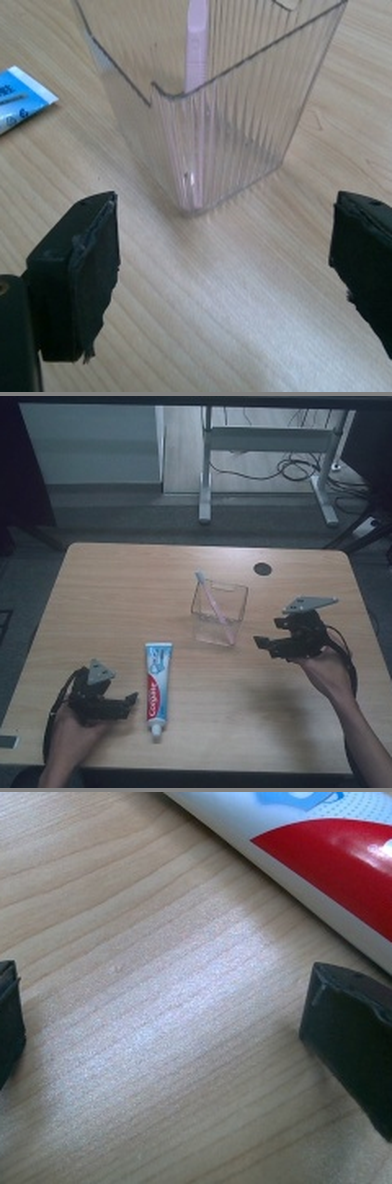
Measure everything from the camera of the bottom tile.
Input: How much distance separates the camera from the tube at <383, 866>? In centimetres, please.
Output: 10.8 cm
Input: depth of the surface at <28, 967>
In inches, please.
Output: 4.2 in
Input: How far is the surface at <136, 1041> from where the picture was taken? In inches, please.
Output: 4.0 in
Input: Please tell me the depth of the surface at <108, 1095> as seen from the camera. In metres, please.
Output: 0.095 m
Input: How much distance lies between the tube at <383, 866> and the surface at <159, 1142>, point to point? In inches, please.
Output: 3.9 in
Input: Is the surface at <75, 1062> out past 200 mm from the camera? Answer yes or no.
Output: No
